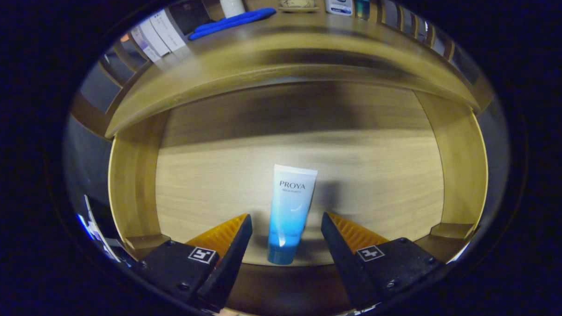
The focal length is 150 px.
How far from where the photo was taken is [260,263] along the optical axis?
138mm

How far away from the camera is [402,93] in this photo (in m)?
0.17

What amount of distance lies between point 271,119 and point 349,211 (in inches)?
6.17

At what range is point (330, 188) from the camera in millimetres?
152

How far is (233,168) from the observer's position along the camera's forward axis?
0.567ft

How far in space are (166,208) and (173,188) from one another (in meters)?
0.04

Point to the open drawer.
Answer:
(135, 192)

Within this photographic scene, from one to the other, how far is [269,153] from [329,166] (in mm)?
70

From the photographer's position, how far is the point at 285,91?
18.9 centimetres

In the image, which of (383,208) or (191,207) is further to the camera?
(191,207)

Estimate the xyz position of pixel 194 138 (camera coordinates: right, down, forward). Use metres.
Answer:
(-0.128, -0.033, 0.192)

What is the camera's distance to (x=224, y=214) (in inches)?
6.31

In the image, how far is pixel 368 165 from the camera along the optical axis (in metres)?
0.15

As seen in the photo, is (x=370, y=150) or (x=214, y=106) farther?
(x=214, y=106)

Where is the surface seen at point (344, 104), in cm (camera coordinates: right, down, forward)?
(8.3, -8.3, 17.4)

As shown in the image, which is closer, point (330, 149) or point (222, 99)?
point (330, 149)

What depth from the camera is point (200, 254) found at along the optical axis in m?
0.06

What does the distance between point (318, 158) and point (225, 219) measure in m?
0.14
